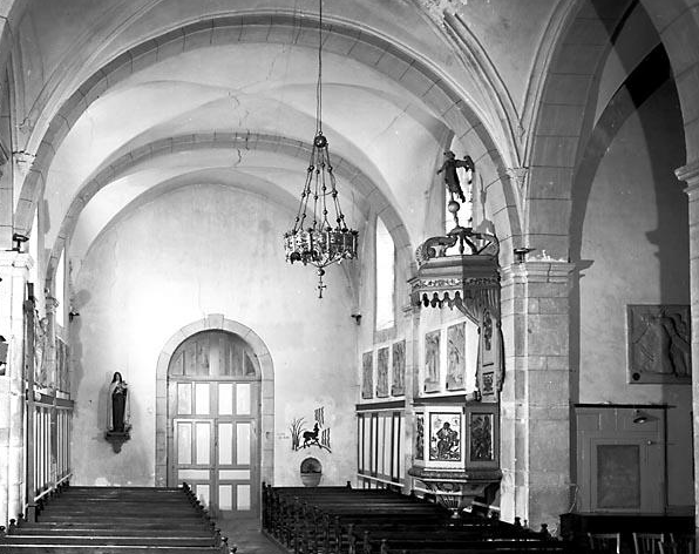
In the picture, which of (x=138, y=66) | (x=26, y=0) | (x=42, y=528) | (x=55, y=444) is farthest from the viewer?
(x=55, y=444)

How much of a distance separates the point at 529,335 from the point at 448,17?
3.40 m

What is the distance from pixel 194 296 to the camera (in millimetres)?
22020

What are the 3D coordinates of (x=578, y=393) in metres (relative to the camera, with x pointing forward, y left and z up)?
(13.14, -2.47, -1.26)

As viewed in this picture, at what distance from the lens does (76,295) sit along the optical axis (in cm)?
2175

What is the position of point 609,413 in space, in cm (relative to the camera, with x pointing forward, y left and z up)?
(1310, -279, -147)

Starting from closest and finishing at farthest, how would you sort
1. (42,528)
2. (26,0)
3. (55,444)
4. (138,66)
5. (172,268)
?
(26,0) → (42,528) → (138,66) → (55,444) → (172,268)

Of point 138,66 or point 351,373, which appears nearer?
point 138,66

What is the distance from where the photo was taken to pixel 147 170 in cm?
2027

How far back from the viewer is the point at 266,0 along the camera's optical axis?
511 inches

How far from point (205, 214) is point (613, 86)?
35.9 ft

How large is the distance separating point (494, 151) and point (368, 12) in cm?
202

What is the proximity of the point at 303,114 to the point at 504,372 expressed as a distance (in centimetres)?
570

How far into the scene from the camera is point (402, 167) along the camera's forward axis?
17505 millimetres

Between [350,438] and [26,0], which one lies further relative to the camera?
[350,438]

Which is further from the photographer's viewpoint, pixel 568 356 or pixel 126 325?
pixel 126 325

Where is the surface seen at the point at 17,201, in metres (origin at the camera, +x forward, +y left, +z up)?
(12.76, 3.49, 0.79)

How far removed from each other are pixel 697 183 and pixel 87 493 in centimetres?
1098

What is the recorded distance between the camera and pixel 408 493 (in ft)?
59.5

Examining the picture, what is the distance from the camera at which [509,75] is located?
1269 cm

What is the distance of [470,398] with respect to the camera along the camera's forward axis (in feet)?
47.6

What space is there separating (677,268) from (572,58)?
2809mm

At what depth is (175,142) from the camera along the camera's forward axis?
1837cm
